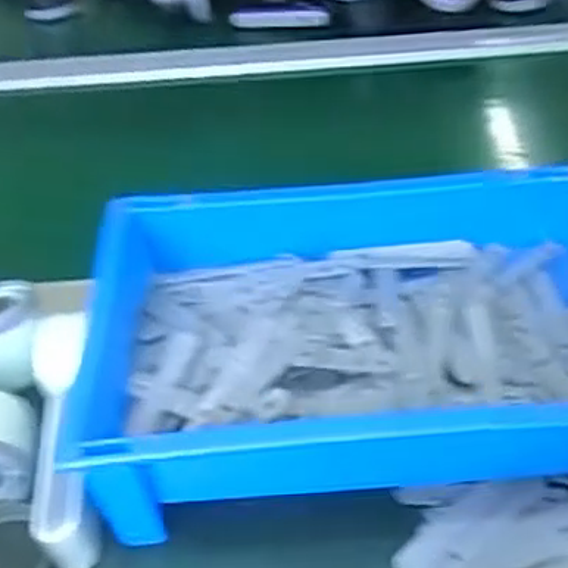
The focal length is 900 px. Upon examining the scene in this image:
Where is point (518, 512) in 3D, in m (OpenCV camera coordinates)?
(0.126, 0.123, 0.467)

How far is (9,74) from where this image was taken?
95.3 cm

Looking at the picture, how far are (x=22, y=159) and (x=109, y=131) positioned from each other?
11.2 cm

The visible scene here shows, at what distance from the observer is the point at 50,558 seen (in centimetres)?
49.2

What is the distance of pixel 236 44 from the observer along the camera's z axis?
3.200 feet

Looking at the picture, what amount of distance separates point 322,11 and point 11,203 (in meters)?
0.48

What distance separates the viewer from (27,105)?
3.732ft

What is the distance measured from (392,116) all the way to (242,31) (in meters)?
0.26

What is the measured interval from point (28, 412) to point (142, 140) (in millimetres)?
709

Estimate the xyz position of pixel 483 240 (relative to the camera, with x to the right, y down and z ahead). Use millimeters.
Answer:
(132, -29, 590)

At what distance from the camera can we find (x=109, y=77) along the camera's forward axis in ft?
3.16

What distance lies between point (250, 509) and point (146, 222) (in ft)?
0.63

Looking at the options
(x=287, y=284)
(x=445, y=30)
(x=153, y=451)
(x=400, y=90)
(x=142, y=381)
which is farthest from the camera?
(x=400, y=90)

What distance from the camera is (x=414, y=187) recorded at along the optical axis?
59.4cm

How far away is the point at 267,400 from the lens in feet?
1.60

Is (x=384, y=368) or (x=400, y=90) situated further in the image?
(x=400, y=90)

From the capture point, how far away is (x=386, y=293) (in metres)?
0.55

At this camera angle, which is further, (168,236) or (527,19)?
(527,19)

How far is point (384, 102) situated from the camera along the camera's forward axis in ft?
3.76

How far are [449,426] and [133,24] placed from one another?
0.77 m

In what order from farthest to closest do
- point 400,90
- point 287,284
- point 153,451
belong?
point 400,90, point 287,284, point 153,451

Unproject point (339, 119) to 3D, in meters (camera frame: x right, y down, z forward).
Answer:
(0.072, -0.210, 1.178)

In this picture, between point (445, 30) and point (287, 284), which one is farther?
point (445, 30)
